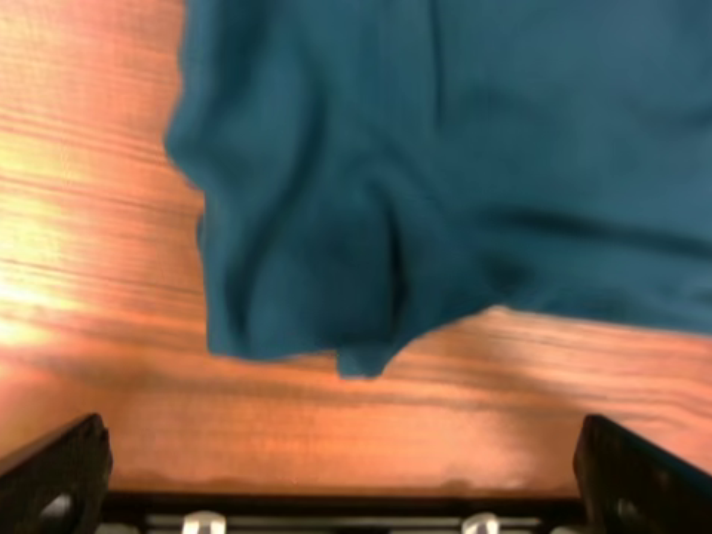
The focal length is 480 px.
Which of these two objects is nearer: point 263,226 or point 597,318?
point 263,226

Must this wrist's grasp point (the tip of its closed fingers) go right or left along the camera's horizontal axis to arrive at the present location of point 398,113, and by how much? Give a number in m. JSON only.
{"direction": "right", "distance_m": 0.023}

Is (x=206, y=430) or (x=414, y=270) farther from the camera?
(x=206, y=430)

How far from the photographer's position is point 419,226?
262mm

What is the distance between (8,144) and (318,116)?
0.141 meters

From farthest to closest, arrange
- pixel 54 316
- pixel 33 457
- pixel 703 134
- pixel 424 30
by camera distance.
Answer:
pixel 703 134 → pixel 54 316 → pixel 424 30 → pixel 33 457

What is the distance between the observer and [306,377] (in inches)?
11.74

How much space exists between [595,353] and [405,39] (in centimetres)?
24.6

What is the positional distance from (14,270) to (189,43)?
0.471ft

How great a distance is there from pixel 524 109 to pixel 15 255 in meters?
0.267

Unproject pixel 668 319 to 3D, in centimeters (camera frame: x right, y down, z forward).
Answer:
(21.4, 3.6, 33.2)

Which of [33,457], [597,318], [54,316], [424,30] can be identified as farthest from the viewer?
[597,318]

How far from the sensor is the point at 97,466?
91mm

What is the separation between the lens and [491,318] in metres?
0.305

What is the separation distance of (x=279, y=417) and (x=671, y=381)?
0.292 metres

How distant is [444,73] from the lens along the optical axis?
23.4cm

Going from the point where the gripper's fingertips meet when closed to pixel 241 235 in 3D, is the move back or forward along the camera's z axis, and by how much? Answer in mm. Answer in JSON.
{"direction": "forward", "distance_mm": 128}

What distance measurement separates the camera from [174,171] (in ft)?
0.757

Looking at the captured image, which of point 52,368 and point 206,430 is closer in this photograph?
point 52,368

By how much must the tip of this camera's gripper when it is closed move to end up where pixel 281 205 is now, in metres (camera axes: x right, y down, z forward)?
(-0.033, -0.063, 0.135)

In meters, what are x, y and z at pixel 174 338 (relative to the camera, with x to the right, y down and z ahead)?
(-0.103, 0.041, 0.270)

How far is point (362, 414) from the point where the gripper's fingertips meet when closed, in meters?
0.234

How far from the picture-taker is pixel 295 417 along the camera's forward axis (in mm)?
311

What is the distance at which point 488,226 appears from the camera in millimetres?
273

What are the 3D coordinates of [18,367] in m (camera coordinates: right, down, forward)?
(-0.186, 0.055, 0.260)

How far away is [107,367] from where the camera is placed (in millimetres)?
270

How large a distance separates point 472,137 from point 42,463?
230mm
